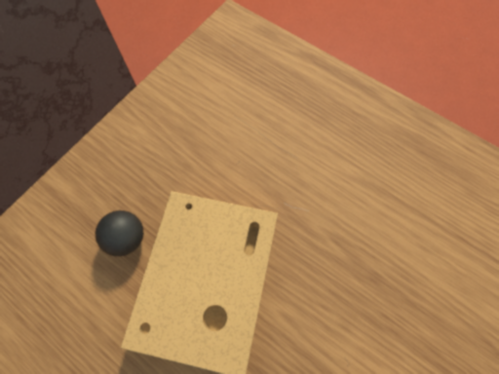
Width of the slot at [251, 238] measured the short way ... 0.8 centimeters
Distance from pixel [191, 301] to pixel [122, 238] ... 7.0 centimeters
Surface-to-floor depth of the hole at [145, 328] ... 0.6 centimeters
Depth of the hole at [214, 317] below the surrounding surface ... 1.6 centimeters
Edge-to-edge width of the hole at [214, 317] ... 1.8 centimeters
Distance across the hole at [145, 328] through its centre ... 0.8 centimeters
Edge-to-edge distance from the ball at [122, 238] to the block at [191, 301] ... 1.2 centimeters
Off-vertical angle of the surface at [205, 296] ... 90°
